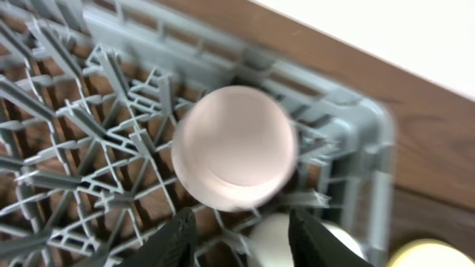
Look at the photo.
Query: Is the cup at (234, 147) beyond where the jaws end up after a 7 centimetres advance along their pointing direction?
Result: Yes.
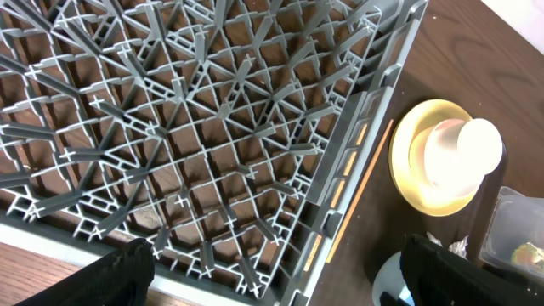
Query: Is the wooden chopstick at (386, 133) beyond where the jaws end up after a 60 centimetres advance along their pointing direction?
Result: No.
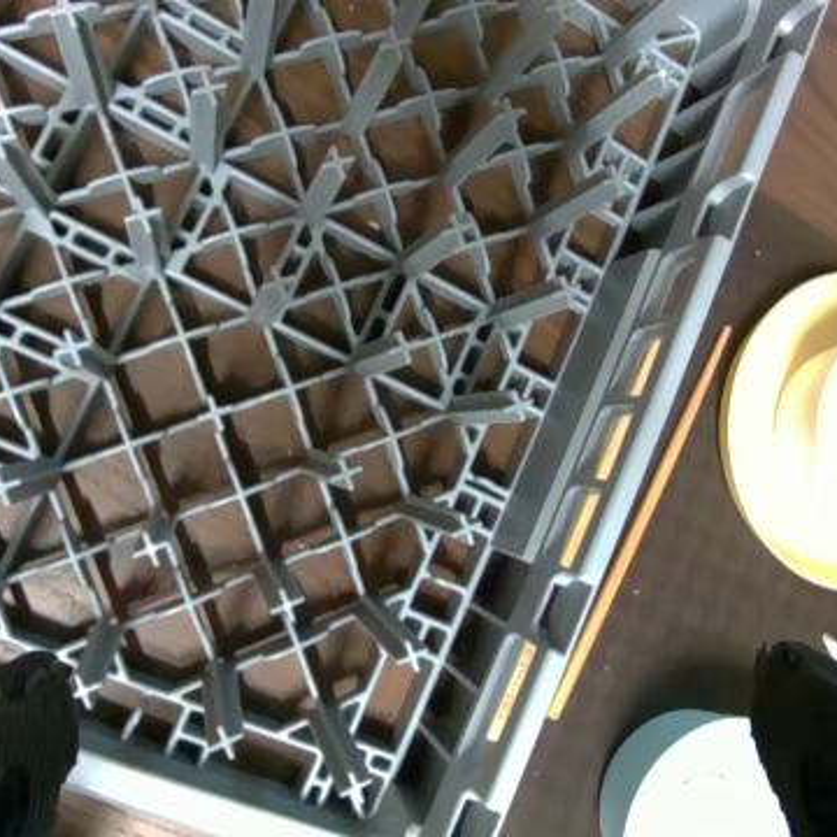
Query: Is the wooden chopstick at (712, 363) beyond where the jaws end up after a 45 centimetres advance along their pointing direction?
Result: No.
